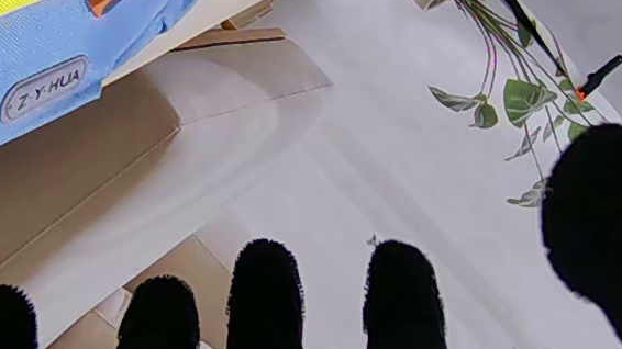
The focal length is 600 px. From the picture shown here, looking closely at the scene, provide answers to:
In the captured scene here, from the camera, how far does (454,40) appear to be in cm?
97.4

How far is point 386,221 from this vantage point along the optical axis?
74.4cm

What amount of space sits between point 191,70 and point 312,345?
0.344 m

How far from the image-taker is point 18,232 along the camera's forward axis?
0.534m

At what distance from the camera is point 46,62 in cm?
27.4

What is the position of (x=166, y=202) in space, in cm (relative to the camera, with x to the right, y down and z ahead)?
(-14.9, 2.8, 61.4)

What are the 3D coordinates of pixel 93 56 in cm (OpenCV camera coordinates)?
(-11.4, -6.2, 30.5)

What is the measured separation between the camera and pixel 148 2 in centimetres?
28.9

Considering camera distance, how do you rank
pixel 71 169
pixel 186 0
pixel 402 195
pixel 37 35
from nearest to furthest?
pixel 37 35 → pixel 186 0 → pixel 71 169 → pixel 402 195

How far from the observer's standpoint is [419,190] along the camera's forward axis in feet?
2.618

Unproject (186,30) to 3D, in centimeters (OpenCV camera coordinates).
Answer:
(-11.9, -13.8, 55.8)

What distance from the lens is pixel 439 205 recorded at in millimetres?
802

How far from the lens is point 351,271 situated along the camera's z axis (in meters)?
0.682

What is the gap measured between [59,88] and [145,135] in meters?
0.339

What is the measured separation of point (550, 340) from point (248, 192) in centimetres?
42.4

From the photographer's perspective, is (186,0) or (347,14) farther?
(347,14)

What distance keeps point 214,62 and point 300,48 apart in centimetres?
14.4

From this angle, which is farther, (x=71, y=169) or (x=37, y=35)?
(x=71, y=169)

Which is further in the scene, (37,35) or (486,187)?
(486,187)

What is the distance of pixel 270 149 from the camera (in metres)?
0.712

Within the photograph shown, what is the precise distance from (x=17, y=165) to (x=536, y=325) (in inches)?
24.94

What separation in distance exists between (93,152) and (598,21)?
0.849 m

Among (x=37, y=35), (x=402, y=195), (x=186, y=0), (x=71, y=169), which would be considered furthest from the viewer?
(x=402, y=195)
